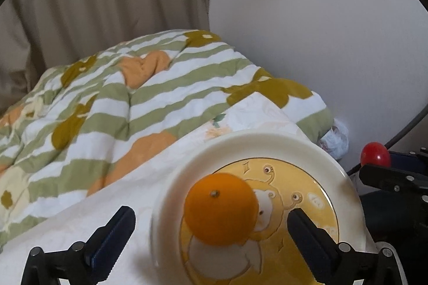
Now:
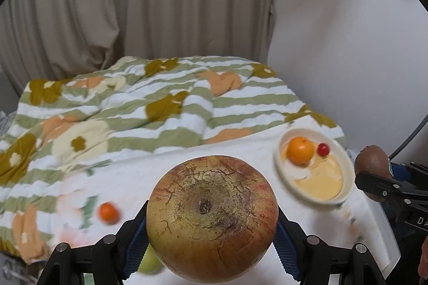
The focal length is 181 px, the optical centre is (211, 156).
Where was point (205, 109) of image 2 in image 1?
[113, 115]
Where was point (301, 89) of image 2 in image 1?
[252, 50]
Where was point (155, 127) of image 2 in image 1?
[64, 158]
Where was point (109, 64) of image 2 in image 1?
[33, 84]
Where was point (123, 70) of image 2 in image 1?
[43, 87]
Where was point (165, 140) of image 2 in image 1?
[62, 182]
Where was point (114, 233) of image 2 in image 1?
out of view
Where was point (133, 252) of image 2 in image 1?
on the gripper
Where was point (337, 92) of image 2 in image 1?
[304, 44]
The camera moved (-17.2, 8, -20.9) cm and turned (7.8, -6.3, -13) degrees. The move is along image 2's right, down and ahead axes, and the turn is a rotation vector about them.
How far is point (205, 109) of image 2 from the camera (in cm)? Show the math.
Match in image 1: (113, 115)
Lens distortion: too large to triangulate
Depth by eye ≈ 68.1 cm
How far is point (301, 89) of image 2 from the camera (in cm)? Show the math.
Match in image 1: (252, 50)
Lens distortion: too large to triangulate
Depth by eye ≈ 99.4 cm
